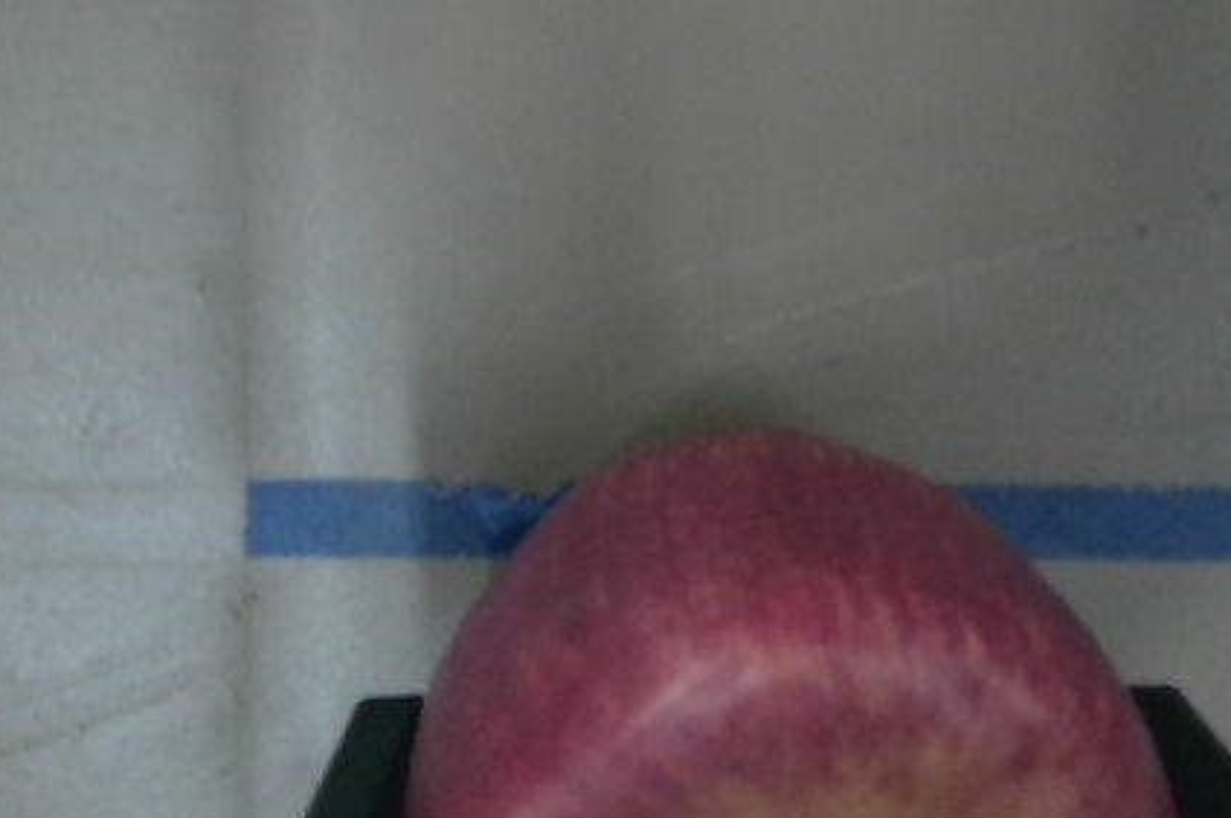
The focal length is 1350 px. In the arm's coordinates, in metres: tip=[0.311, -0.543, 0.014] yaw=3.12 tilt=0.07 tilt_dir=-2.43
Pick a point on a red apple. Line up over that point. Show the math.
Red apple: pixel (762, 703)
Where the gripper would land: (761, 740)
Error right in the picture ≈ -0.004 m
Error up in the picture ≈ 0.019 m
Picture right, in the arm's axes = (cos(yaw), sin(yaw)) = (cos(3.12), sin(3.12)) = (-1.000, 0.022)
Picture up, in the arm's axes = (-sin(yaw), cos(yaw)) = (-0.022, -1.000)
Move = error right × picture right + error up × picture up = -0.004 × (-1.000, 0.022) + 0.019 × (-0.022, -1.000) = (0.004, -0.019) m
New position = tip + move = (0.311, -0.543) + (0.004, -0.019) = (0.315, -0.562) m
Distance to move = √(0.004² + (-0.019)²) = 0.019 m
Lined up before moving (within 0.02 m)? 0.019 < 0.02, so yes
